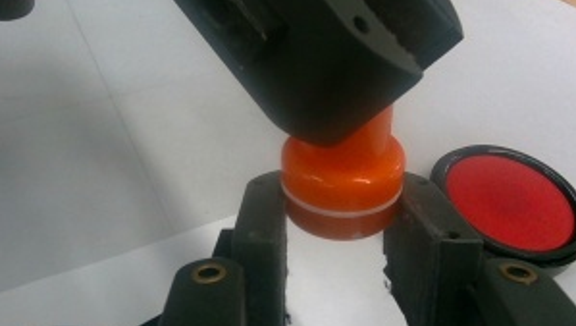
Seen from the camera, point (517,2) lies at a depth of 14.2 inches.
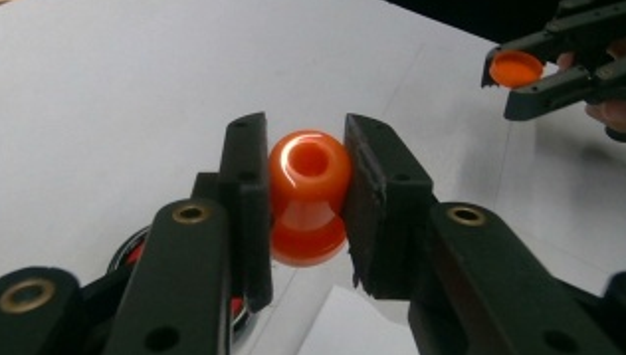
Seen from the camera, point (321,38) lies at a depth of 15.2 inches.
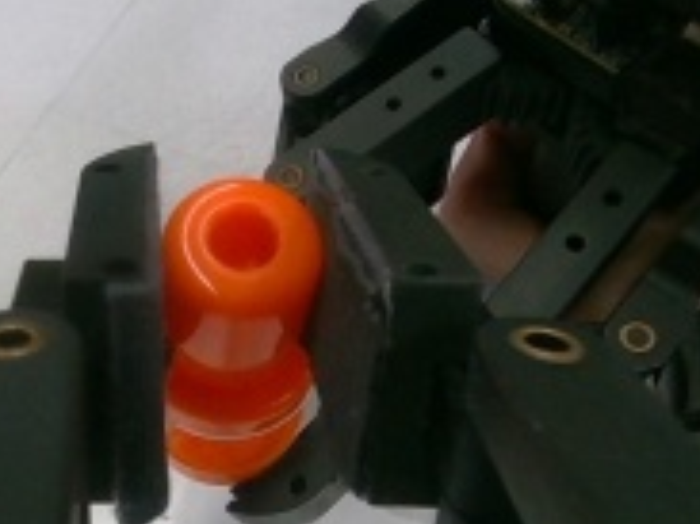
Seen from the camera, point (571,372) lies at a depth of 3.0 inches.
